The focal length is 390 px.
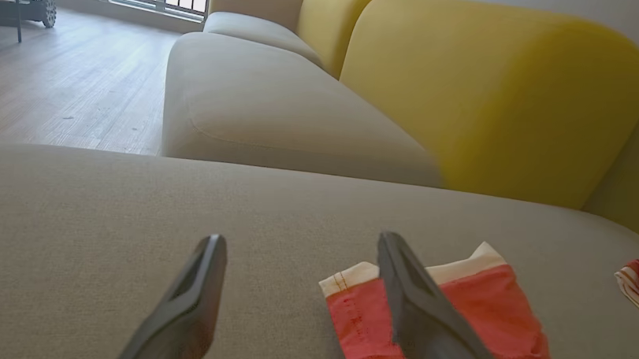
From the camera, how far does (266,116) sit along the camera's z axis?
742 millimetres

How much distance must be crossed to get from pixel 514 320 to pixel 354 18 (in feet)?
5.174

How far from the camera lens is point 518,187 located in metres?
0.816

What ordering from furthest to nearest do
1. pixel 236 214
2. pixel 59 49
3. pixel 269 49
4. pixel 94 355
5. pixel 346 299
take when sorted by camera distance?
pixel 59 49 > pixel 269 49 > pixel 236 214 > pixel 346 299 > pixel 94 355

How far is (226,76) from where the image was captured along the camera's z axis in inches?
36.25

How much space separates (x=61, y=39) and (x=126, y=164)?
2.206m

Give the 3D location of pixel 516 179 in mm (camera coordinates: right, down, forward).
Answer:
(401, 1, 809)

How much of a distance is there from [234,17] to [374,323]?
7.007ft

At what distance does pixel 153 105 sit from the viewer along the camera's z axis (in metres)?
1.569

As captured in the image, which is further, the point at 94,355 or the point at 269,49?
the point at 269,49

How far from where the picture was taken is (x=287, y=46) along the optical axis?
5.582 ft

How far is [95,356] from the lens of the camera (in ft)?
0.677

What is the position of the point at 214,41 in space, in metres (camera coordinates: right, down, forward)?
(-0.352, -0.463, 1.282)

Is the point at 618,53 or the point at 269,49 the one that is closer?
the point at 618,53

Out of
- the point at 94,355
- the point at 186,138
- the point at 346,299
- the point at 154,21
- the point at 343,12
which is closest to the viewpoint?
the point at 94,355

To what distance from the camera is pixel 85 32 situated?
2330 mm

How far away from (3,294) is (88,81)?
1.661 metres

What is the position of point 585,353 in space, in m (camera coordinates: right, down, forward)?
(0.218, 0.143, 0.320)

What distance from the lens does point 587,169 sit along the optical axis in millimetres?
815

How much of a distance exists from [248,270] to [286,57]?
3.809 feet

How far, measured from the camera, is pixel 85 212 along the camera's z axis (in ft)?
1.037

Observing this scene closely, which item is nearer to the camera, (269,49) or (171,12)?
(269,49)

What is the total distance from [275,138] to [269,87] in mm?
274
